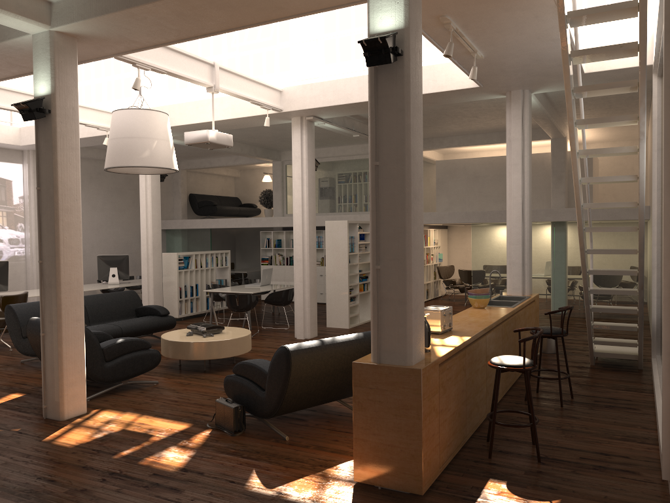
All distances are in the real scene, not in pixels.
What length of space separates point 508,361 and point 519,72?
18.1 ft

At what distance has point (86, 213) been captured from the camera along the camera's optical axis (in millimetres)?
19530

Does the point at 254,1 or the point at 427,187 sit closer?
the point at 254,1

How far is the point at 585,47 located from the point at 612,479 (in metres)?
7.04

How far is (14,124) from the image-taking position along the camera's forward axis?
17258mm

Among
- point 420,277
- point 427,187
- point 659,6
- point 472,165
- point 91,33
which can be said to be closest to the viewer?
point 420,277

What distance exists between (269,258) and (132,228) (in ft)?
17.2

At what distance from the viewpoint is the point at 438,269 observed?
66.7ft

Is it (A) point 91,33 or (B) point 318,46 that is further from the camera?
(B) point 318,46

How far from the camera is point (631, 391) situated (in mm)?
8553

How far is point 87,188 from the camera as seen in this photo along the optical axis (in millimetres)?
19564

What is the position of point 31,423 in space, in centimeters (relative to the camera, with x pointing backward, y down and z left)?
(-743, 220, 389)

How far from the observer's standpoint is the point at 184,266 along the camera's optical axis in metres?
16.5

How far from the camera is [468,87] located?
10.5 m

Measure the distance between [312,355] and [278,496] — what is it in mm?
1724

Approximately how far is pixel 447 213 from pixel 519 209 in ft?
20.7

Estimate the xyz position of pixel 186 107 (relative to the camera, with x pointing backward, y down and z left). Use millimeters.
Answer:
(-13592, -3364, 3487)

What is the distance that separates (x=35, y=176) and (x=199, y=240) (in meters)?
6.26

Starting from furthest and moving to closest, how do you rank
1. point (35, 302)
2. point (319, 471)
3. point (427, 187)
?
1. point (427, 187)
2. point (35, 302)
3. point (319, 471)

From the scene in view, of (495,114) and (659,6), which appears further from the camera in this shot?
(495,114)

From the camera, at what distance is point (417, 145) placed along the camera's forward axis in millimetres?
5374

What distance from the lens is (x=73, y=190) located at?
763cm

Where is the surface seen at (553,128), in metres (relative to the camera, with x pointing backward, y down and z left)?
(-14.82, -3.15, -5.57)
